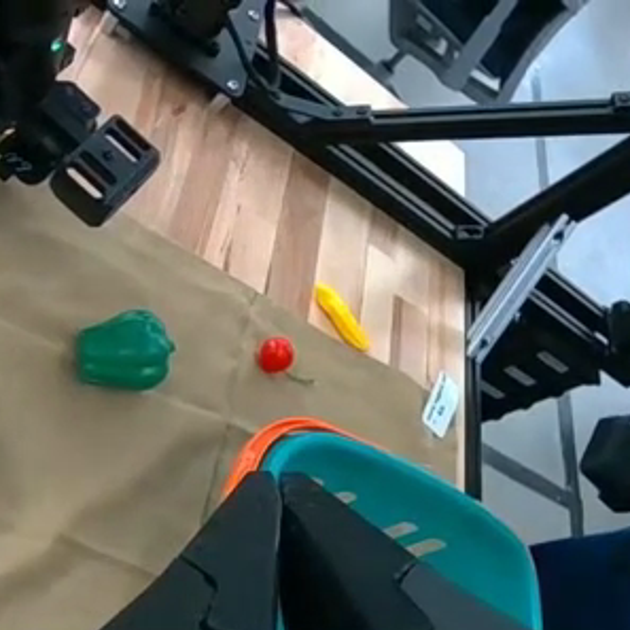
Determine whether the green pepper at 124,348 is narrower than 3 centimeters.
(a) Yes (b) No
(b)
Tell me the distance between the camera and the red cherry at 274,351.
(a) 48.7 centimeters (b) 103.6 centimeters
(a)
